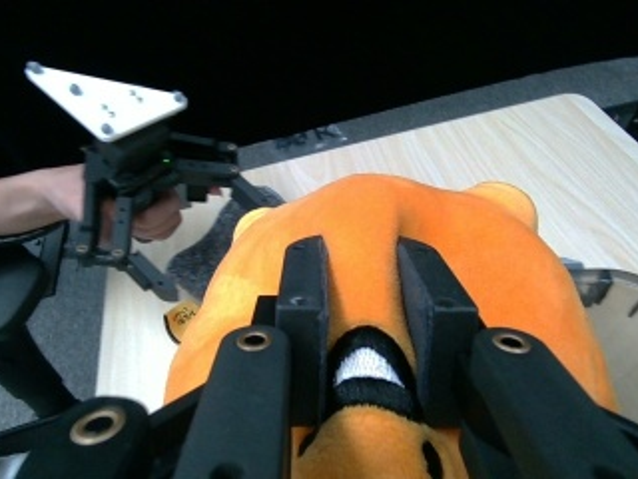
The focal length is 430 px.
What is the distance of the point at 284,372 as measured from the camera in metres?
0.06

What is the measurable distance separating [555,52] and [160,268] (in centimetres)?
139.4

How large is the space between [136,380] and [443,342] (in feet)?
1.21

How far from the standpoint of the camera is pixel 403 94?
1302mm

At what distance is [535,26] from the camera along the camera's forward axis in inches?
49.50

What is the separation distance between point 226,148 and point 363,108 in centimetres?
101.9

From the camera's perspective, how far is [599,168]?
0.47m

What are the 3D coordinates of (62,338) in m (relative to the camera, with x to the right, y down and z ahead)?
(-0.708, 0.273, 1.185)

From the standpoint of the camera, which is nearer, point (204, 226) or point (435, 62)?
point (204, 226)

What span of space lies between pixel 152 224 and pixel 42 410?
1.302 feet

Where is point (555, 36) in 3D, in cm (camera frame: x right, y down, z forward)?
(70.7, -60.6, 129.3)

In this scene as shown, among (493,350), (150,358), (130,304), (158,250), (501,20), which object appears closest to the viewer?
(493,350)

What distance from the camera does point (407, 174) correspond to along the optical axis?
49.7cm

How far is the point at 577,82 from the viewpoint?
158.0cm

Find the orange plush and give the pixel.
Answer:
(479, 248)

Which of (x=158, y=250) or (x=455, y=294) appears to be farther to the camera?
(x=158, y=250)

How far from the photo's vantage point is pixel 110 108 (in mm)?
278

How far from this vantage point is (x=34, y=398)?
54.5cm
